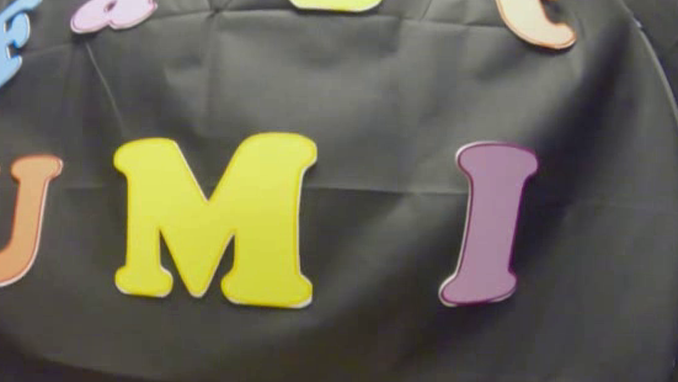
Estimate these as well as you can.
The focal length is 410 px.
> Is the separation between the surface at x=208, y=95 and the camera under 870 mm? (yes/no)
yes
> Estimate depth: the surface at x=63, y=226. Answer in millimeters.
605
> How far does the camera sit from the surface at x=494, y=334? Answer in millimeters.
610
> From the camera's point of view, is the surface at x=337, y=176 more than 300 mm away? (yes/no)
yes
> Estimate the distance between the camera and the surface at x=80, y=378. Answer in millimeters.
549
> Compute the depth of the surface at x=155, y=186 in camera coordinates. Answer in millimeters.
622
